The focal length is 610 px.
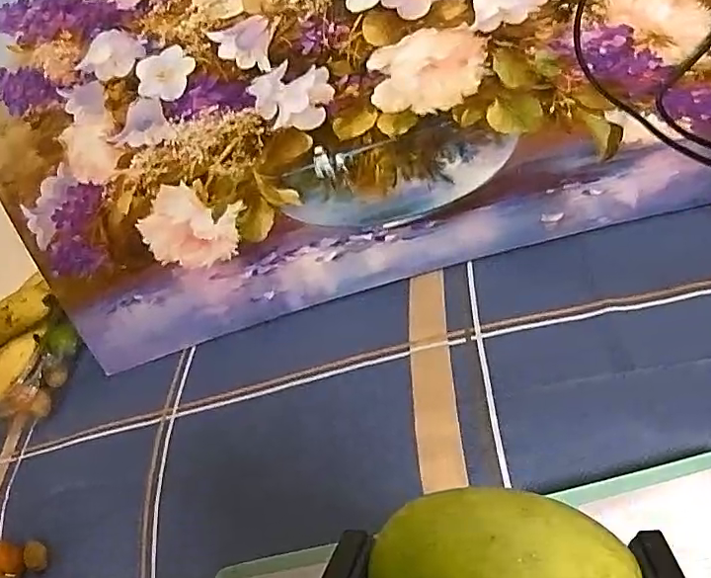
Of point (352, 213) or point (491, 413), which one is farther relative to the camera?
point (352, 213)

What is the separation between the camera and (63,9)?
0.363 meters

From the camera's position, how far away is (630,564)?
0.087 m

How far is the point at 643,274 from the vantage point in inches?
14.53

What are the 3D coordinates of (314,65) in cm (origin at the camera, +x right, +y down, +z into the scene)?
(-3.2, -14.5, 37.7)

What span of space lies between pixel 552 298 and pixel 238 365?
23.7cm

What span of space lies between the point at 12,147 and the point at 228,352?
0.247 meters

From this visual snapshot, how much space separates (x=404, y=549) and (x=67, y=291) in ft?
1.526

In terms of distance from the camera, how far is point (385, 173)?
1.346ft

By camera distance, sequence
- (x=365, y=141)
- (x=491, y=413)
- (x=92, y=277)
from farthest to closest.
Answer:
(x=92, y=277) > (x=365, y=141) > (x=491, y=413)

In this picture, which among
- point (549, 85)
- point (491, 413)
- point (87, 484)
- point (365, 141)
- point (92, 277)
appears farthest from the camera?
point (92, 277)

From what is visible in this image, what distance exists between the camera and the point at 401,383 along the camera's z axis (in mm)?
376

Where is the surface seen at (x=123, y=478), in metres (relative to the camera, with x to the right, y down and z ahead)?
(-0.181, 0.133, 0.420)

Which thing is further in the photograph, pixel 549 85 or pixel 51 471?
pixel 51 471

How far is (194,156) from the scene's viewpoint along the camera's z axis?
0.415 metres

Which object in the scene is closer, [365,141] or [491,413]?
[491,413]

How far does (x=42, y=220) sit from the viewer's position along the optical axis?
1.472ft

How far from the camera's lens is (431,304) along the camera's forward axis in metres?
0.421

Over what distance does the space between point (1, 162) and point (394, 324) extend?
34.5 centimetres

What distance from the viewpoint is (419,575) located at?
9.2 cm

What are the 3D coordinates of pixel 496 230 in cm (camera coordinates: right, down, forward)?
(9.9, -4.3, 42.3)

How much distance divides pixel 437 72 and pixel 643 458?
26.4 cm

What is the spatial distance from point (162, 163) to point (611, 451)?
0.351 metres
